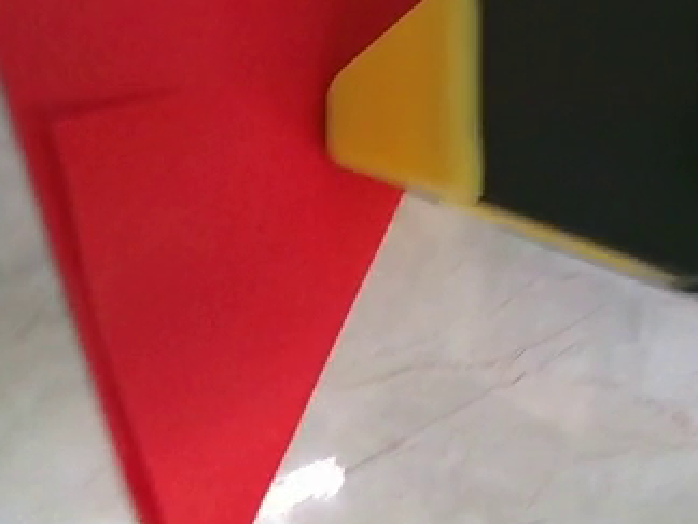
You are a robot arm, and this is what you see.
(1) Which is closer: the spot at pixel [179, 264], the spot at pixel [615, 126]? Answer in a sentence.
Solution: Comparing the spot at pixel [179, 264] and the spot at pixel [615, 126], the smaller distance from the camera belongs to the spot at pixel [615, 126].
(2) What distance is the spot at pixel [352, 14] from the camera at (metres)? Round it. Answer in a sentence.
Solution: From the viewpoint of this photo, the spot at pixel [352, 14] is 0.16 metres away.
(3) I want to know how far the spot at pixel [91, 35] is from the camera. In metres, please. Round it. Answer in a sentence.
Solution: The spot at pixel [91, 35] lies at roughly 0.13 metres from the camera.
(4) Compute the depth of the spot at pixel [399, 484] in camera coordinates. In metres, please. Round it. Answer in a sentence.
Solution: The estimated depth of the spot at pixel [399, 484] from the camera is 0.17 metres.
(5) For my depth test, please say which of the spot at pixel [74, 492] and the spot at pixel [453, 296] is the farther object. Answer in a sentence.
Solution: Of the two, the spot at pixel [74, 492] and the spot at pixel [453, 296], the farther is the spot at pixel [453, 296].
